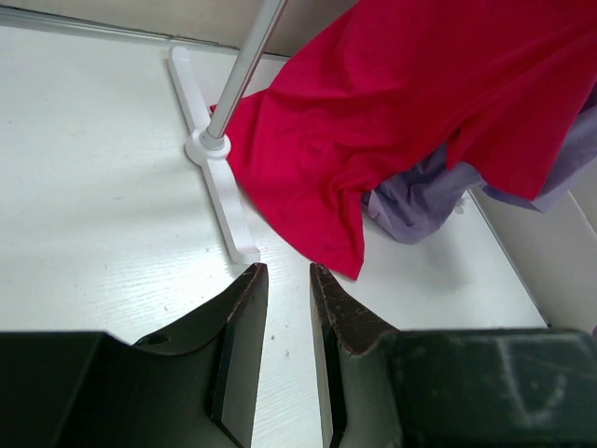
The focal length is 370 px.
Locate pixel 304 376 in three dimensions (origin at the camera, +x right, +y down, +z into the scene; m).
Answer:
(0.004, 0.181, 0.446)

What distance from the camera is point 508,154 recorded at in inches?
19.84

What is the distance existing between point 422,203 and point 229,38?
0.47 m

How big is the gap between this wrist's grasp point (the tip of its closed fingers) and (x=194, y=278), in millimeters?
315

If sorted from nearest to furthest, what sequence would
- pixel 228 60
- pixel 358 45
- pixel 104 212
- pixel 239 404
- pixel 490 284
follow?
1. pixel 239 404
2. pixel 104 212
3. pixel 358 45
4. pixel 228 60
5. pixel 490 284

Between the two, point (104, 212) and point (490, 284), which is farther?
point (490, 284)

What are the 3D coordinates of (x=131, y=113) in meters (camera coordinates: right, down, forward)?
(-0.234, -0.160, 0.502)

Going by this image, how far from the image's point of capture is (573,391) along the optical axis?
0.03 metres

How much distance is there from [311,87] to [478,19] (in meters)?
0.26

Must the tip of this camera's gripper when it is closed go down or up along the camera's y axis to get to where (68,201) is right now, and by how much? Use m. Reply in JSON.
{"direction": "up", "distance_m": 0.048}

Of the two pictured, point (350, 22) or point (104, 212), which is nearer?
point (104, 212)

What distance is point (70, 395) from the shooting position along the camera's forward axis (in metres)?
0.03

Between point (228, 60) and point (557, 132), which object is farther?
point (228, 60)

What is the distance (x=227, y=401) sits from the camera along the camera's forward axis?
7.6cm

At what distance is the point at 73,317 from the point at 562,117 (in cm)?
60.6

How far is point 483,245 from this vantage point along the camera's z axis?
29.43 inches

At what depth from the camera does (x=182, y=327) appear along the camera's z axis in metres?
0.08

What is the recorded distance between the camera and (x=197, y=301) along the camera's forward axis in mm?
427

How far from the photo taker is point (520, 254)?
787 mm

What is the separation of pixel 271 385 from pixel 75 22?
1.892ft

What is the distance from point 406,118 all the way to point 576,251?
0.45m

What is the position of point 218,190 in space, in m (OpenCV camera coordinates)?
(-0.109, -0.051, 0.481)

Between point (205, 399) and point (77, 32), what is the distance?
63.7 cm

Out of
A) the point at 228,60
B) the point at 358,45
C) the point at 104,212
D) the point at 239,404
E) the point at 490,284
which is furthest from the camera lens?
the point at 490,284

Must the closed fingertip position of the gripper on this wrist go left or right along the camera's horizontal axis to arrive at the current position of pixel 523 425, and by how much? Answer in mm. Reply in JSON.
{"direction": "right", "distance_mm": 24}

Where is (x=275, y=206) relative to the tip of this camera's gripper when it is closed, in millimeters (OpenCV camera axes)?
(-32, -49, 388)

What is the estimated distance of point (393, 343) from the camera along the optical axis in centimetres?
3.4
